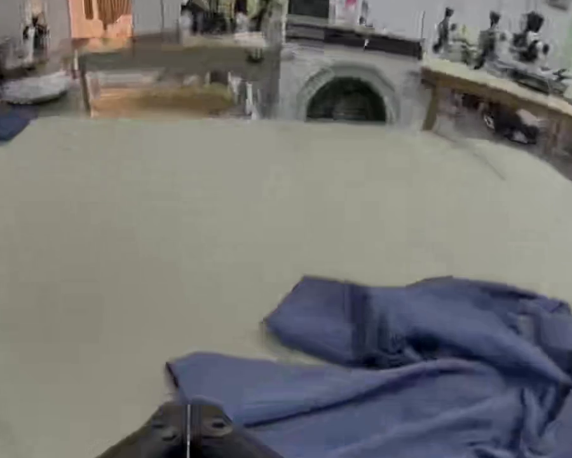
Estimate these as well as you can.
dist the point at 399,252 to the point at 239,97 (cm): 140.6
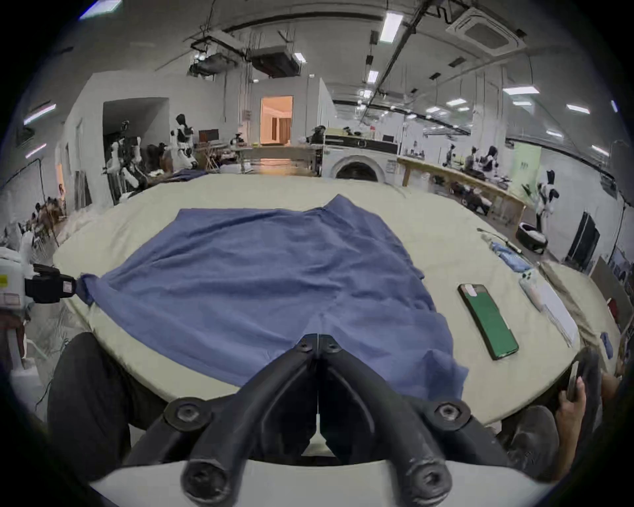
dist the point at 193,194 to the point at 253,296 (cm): 69.8
